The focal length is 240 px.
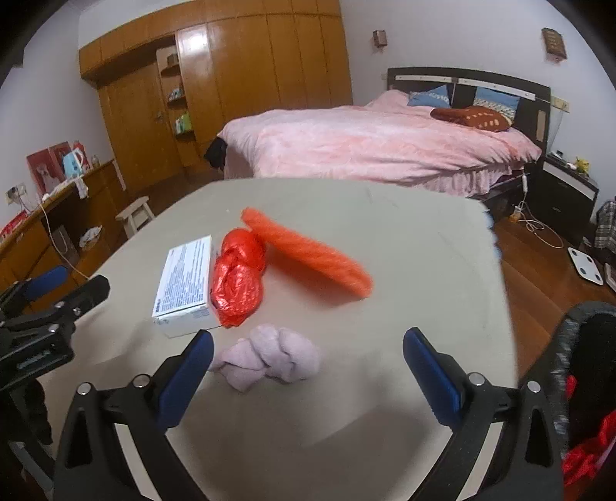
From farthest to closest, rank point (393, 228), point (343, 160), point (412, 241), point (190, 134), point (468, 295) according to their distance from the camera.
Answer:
point (190, 134) > point (343, 160) > point (393, 228) > point (412, 241) > point (468, 295)

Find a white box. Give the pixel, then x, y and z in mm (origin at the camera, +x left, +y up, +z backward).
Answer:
(184, 283), at (110, -18, -189)

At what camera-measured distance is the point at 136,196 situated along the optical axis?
267.3 centimetres

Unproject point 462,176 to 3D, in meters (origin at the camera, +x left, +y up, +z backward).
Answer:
(-0.599, 0.335, -0.734)

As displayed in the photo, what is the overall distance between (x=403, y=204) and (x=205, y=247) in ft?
0.862

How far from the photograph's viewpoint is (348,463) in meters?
0.097

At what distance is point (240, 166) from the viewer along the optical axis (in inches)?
40.25

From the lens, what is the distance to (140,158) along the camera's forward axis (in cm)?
259.2

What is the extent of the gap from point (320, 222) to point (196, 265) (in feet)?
0.525

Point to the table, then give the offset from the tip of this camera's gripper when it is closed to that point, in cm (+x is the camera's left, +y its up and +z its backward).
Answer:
(384,239), offset (-8.3, 6.2, -12.3)

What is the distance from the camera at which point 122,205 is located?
160.6 cm

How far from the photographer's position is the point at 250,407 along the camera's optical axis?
0.432 ft

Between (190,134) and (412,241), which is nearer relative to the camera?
(412,241)

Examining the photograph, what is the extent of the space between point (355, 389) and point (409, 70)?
298.5 cm

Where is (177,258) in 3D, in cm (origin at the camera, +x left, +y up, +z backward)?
(13.7, 0.4, -22.0)

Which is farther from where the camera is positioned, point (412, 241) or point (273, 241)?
point (412, 241)

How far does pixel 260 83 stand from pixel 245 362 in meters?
3.284

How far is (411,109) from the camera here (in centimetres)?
156.9

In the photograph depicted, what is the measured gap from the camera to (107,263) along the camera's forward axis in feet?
1.023
